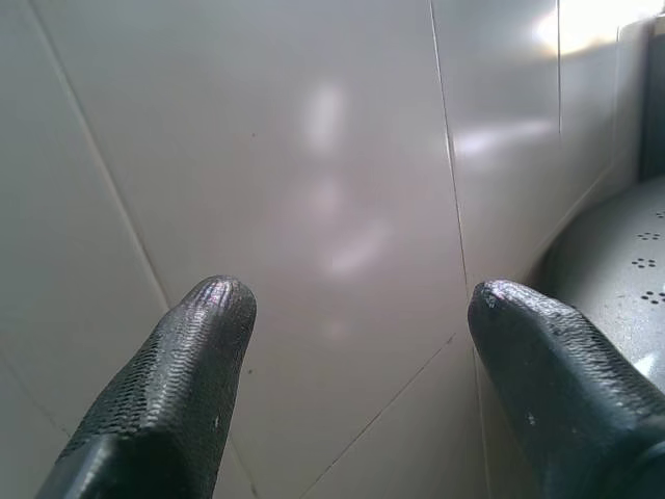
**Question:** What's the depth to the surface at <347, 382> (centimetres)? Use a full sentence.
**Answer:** The camera is separated from the surface at <347, 382> by 23.0 centimeters.

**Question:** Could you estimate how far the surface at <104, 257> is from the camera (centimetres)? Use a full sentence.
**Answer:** The camera's distance to the surface at <104, 257> comes out to 13.4 centimeters.

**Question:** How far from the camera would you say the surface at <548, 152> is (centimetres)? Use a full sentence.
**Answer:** The estimated depth of the surface at <548, 152> from the camera is 38.1 centimeters.

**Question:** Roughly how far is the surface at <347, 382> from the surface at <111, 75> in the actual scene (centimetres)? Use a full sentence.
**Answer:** The Euclidean distance from the surface at <347, 382> to the surface at <111, 75> measures 17.8 centimeters.

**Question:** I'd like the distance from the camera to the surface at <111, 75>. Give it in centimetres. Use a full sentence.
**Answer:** Relative to the camera, the surface at <111, 75> sits at a depth of 12.8 centimeters.

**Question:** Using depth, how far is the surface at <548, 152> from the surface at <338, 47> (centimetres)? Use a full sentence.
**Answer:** Going straight from the surface at <548, 152> to the surface at <338, 47> covers 27.0 centimeters.

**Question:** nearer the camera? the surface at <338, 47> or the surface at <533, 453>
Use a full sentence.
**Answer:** Of the surface at <338, 47> and the surface at <533, 453>, the lower depth value goes to the surface at <533, 453>.

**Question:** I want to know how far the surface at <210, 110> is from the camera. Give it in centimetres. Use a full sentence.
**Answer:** Looking through the camera, the surface at <210, 110> is about 15.3 centimeters away.

